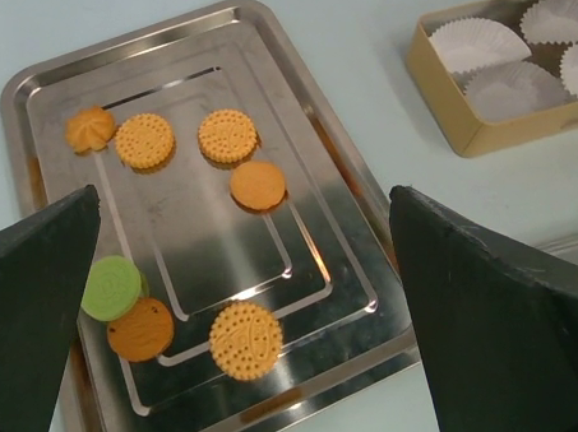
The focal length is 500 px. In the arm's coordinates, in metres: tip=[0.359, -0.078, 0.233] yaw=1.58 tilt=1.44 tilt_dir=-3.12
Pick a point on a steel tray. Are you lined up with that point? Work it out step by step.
Steel tray: at (257, 12)
Where the gripper would land, going straight down: (264, 338)
Error right in the image ≈ 0.000 m
Error up in the image ≈ 0.293 m
Image right, in the arm's axes = (cos(yaw), sin(yaw)) = (cos(1.58), sin(1.58)) = (-0.009, 1.000)
Image up, in the arm's axes = (-sin(yaw), cos(yaw)) = (-1.000, -0.009)
Move = error right * image right + error up * image up = 0.000 * (-0.009, 1.000) + 0.293 * (-1.000, -0.009) = (-0.293, -0.003) m
Target = tip + move = (0.359, -0.078) + (-0.293, -0.003) = (0.066, -0.081) m
Distance to move = sqrt((-0.293)^2 + (-0.003)^2) = 0.293 m
Lined up (within 0.02 m)? 0.293 >= 0.02, so no
